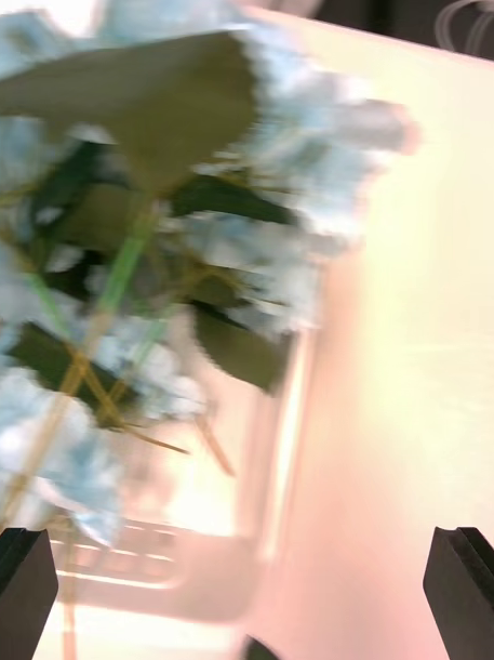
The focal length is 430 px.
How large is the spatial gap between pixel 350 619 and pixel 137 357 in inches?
11.50

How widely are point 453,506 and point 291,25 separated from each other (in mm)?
488

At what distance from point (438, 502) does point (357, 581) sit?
0.101m

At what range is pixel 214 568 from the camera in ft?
1.167

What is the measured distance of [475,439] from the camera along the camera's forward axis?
1.294 ft

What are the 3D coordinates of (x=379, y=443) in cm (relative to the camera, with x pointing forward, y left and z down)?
(38.3, -12.0, 10.2)

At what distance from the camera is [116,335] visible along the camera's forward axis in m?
0.301

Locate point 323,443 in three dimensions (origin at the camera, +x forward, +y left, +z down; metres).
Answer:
(0.377, -0.068, 0.101)

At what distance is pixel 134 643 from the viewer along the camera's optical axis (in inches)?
13.49

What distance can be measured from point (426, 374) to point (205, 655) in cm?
30.8

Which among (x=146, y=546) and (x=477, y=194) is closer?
(x=146, y=546)

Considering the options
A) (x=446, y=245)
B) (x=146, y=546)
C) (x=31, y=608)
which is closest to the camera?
(x=31, y=608)

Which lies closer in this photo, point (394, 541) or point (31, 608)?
point (31, 608)

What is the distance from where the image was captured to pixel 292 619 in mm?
359

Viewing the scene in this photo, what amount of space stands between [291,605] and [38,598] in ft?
1.070

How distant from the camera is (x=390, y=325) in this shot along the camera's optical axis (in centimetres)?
39.6

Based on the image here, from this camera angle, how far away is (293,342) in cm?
38.3

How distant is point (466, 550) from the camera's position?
84 millimetres

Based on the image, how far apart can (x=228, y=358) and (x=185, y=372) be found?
3.9 cm

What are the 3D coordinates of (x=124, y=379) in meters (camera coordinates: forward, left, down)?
(0.304, 0.088, 0.035)

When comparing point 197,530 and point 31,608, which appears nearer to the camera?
point 31,608

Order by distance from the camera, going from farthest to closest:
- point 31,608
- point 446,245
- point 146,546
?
point 446,245 → point 146,546 → point 31,608

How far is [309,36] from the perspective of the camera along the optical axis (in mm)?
418
